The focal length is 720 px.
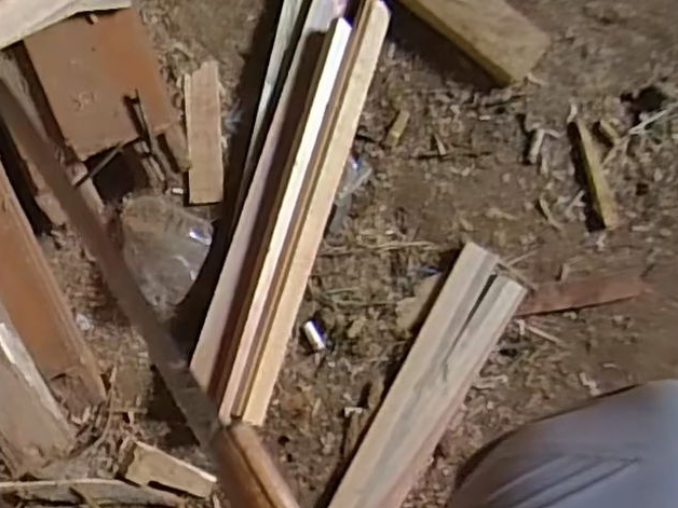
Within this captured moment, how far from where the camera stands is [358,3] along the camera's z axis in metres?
0.67

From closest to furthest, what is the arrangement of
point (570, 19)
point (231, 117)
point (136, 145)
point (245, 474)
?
1. point (245, 474)
2. point (136, 145)
3. point (231, 117)
4. point (570, 19)

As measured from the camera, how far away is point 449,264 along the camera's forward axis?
710 mm

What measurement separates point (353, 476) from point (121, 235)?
31.1 cm

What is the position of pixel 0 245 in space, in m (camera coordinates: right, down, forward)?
(-0.259, -0.007, 0.511)

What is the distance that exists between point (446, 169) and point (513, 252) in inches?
4.08

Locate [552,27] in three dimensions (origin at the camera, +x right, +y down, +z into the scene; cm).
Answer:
(19.0, -21.2, 74.5)

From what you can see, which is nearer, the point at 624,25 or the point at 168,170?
the point at 168,170

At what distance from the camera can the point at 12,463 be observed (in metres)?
0.47

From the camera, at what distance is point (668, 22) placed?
2.517ft

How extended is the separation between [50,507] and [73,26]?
1.361 feet

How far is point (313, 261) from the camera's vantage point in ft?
2.20

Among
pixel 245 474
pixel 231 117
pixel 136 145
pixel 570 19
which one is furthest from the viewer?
pixel 570 19

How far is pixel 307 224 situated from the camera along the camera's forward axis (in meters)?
0.66

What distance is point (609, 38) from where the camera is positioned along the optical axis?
75.0 centimetres

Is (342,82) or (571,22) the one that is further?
(571,22)

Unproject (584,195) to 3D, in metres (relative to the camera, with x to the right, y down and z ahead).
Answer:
(0.223, -0.054, 0.753)

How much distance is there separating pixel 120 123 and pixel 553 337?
0.46 metres

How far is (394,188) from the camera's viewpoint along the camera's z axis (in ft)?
2.30

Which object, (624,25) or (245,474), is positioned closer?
(245,474)

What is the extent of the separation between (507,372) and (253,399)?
0.26m

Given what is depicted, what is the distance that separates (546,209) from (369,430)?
27.1 cm

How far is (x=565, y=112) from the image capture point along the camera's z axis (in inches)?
29.34
